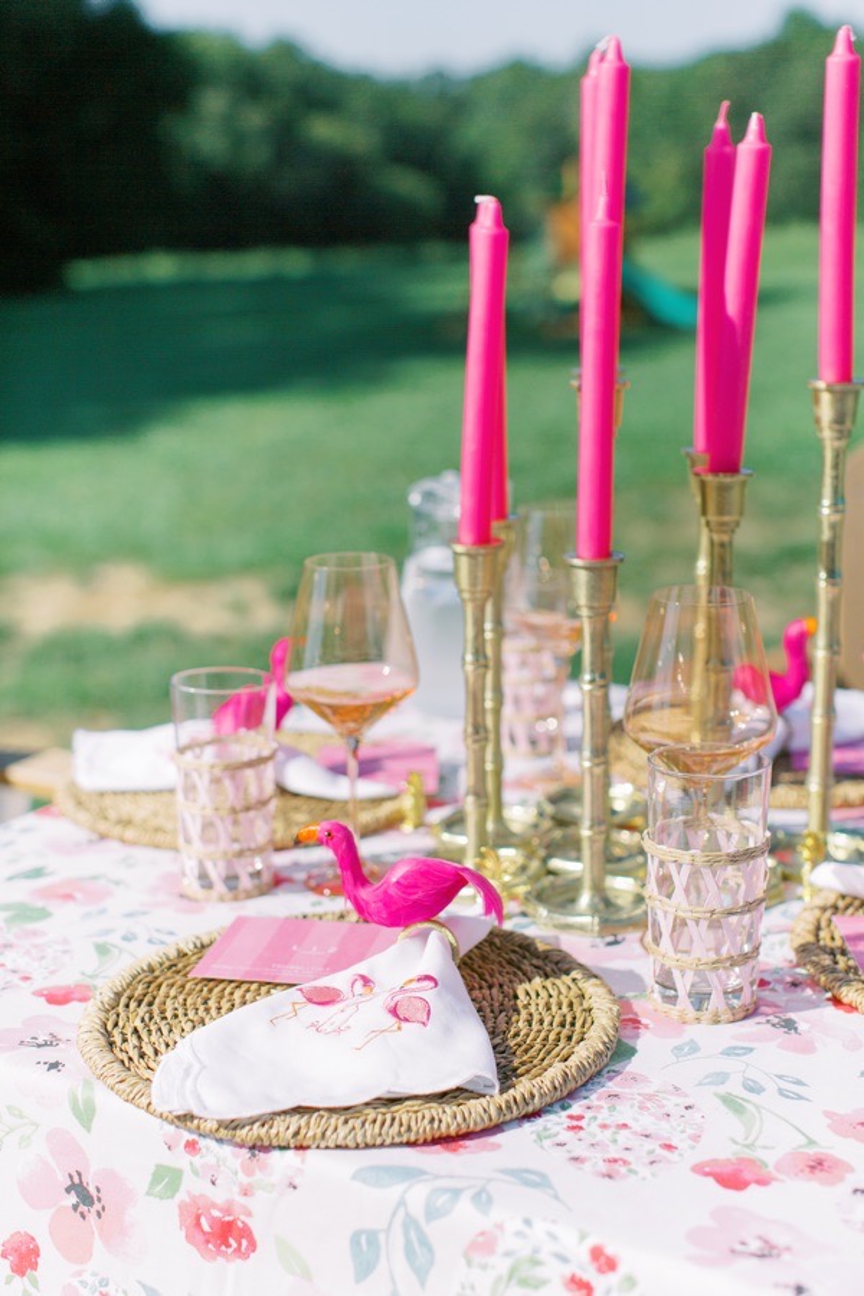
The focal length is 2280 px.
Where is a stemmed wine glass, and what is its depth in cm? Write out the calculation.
Location: (352, 647)
Edges: (349, 552), (357, 837)
Apparent span = √((357 − 349)² + (837 − 552)²) = 285 px
Actual span ≈ 20.7 cm
Depth = focal length × actual span / apparent span = 2280 × 20.7 / 285 = 165.6 cm
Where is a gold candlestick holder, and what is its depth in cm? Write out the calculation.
Location: (591, 880)
Edges: (591, 932), (596, 560)
Apparent span = √((596 − 591)² + (932 − 560)²) = 372 px
Actual span ≈ 26.1 cm
Depth = focal length × actual span / apparent span = 2280 × 26.1 / 372 = 160.0 cm
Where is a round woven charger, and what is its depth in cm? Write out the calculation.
Location: (497, 981)
Edges: (82, 1046), (614, 1041)
Apparent span = √((614 − 82)² + (1046 − 1041)²) = 532 px
Actual span ≈ 33.4 cm
Depth = focal length × actual span / apparent span = 2280 × 33.4 / 532 = 143.1 cm
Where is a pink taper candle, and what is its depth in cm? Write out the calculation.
Location: (599, 388)
Edges: (591, 558), (605, 195)
Apparent span = √((605 − 591)² + (558 − 195)²) = 363 px
Actual span ≈ 24.6 cm
Depth = focal length × actual span / apparent span = 2280 × 24.6 / 363 = 154.5 cm
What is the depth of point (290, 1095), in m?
1.340
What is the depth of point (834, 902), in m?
1.608
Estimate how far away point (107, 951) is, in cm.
158.0
